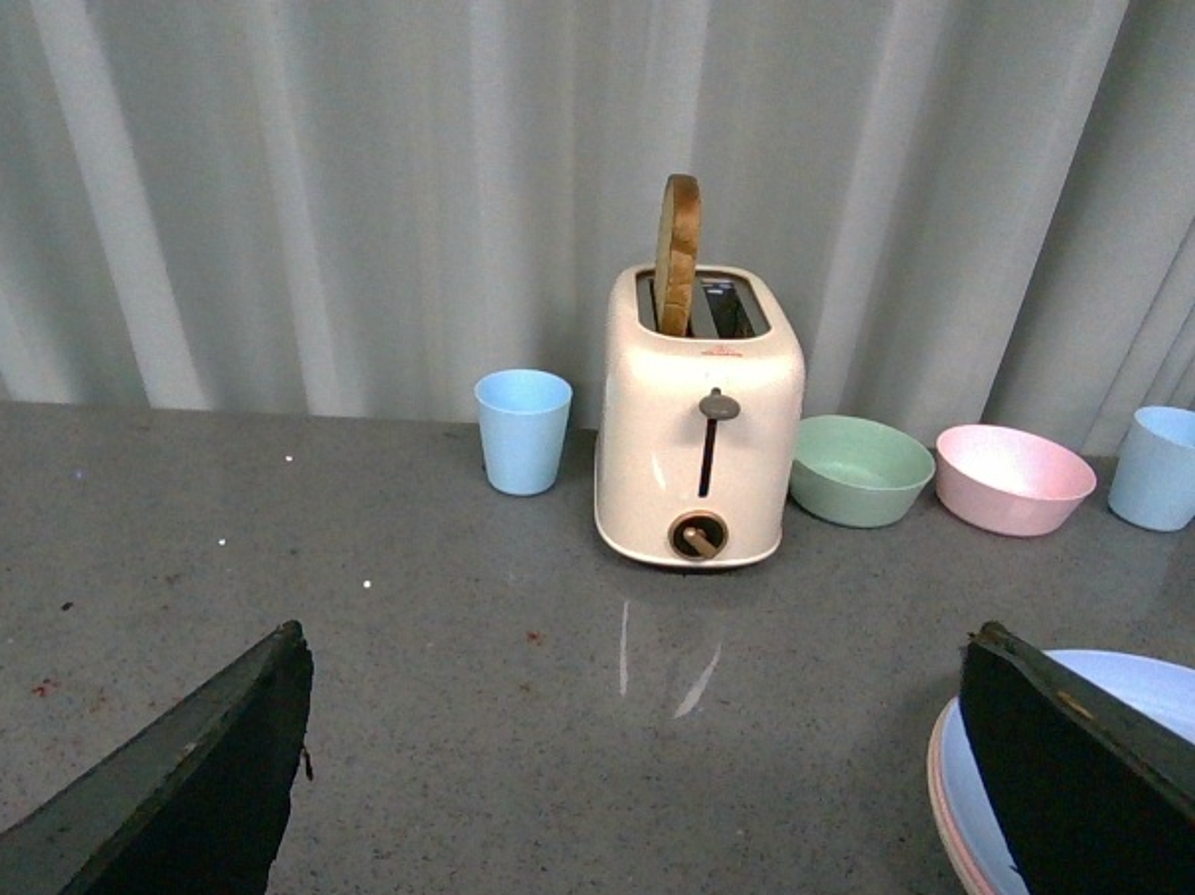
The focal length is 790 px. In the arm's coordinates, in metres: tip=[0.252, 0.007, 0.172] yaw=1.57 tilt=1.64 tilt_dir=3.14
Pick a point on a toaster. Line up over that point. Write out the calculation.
Toaster: at (702, 406)
Going straight down, the gripper lands: below the picture
Offset right in the picture ≈ 0.080 m
Offset up in the picture ≈ 0.365 m
Picture right, in the arm's axes = (cos(yaw), sin(yaw)) = (cos(1.57), sin(1.57)) = (0.001, 1.000)
Picture up, in the arm's axes = (-sin(yaw), cos(yaw)) = (-1.000, 0.001)
Move = offset right × picture right + offset up × picture up = 0.080 × (0.001, 1.000) + 0.365 × (-1.000, 0.001) = (-0.365, 0.080) m
New position = tip + move = (0.252, 0.007) + (-0.365, 0.080) = (-0.113, 0.087) m
Distance to move = √((-0.365)² + 0.080²) = 0.374 m
Lined up before moving (within 0.02 m)? 0.374 ≥ 0.02, so no
